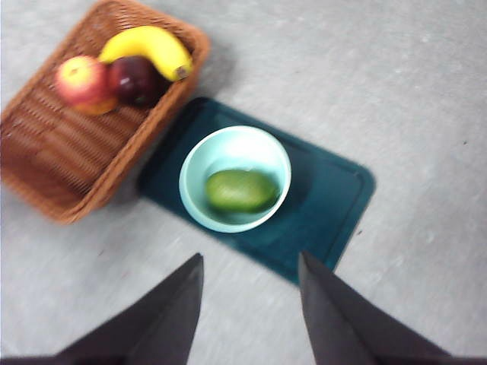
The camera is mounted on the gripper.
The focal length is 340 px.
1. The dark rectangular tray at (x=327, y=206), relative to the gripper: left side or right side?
right
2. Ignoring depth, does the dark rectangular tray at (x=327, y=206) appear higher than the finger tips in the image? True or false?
true
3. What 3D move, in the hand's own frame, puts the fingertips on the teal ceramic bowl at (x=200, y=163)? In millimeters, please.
left by 57 mm / down by 52 mm / forward by 273 mm
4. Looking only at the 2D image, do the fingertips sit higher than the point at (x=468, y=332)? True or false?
true
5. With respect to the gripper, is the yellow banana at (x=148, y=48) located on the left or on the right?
left
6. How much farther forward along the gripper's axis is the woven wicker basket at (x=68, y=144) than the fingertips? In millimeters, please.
~356 mm
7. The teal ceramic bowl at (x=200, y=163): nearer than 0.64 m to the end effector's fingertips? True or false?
true
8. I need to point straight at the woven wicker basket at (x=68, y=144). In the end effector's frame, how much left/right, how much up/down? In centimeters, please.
left by 24.9 cm / down by 5.1 cm
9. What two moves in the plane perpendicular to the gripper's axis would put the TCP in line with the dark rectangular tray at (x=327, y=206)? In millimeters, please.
right by 91 mm / down by 101 mm
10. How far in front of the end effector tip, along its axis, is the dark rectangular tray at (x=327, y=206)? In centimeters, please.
~26.0 cm
